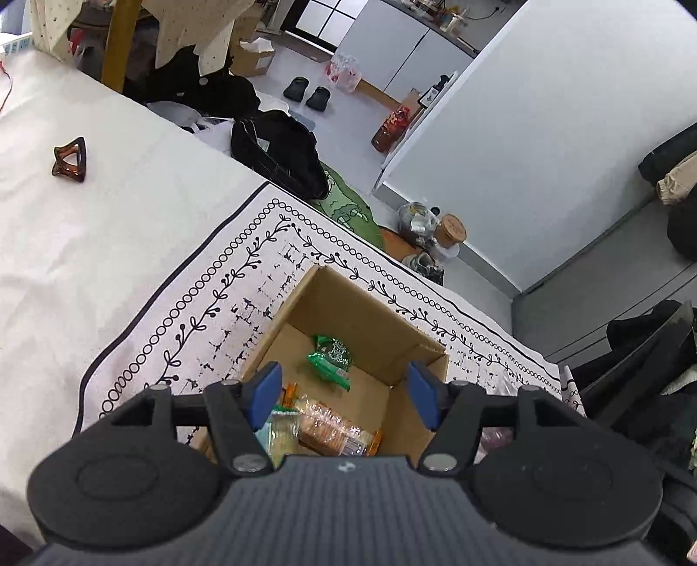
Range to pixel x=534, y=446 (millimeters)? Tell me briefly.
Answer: Pixel x=534, y=446 has a depth from the camera of 58 mm.
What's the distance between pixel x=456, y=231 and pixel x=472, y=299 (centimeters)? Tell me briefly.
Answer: distance from pixel x=456, y=231 to pixel x=472, y=299 is roughly 31.4 cm
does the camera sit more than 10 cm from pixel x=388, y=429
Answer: Yes
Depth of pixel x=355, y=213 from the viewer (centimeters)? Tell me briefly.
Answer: Pixel x=355, y=213 sits 123.8 cm from the camera.
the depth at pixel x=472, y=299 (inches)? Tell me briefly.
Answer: Seen from the camera, pixel x=472, y=299 lies at a depth of 53.4 in.
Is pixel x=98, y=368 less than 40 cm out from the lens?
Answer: Yes
